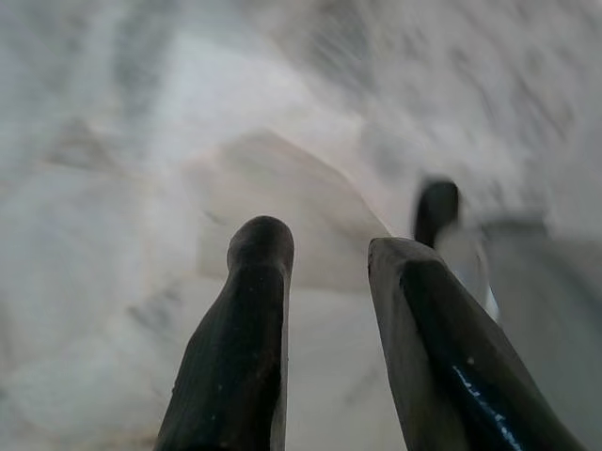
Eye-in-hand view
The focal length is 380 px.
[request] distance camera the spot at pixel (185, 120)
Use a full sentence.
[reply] The estimated depth of the spot at pixel (185, 120) from the camera is 60.4 centimetres.
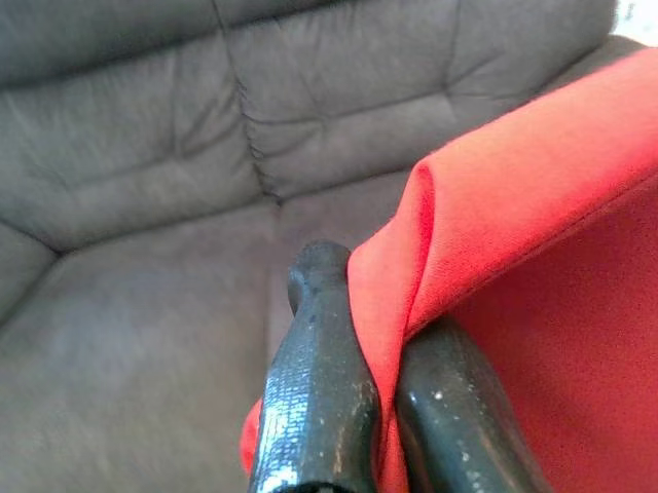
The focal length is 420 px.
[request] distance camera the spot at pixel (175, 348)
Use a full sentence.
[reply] The estimated depth of the spot at pixel (175, 348) from the camera is 54.2 centimetres.
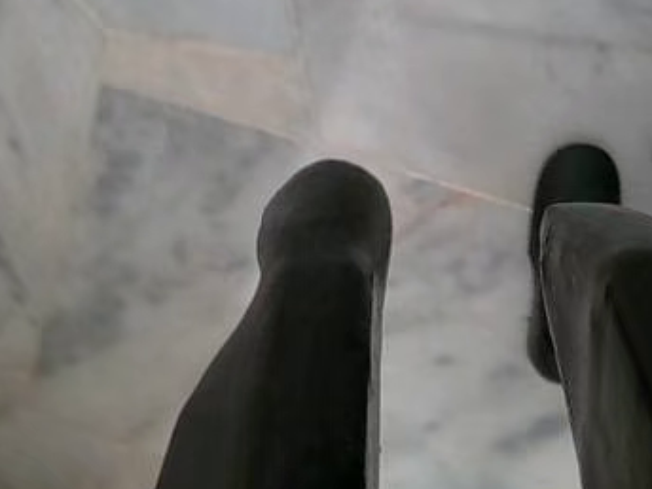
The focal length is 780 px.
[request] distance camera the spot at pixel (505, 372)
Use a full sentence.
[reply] The estimated depth of the spot at pixel (505, 372) from the camera is 62.8 centimetres.
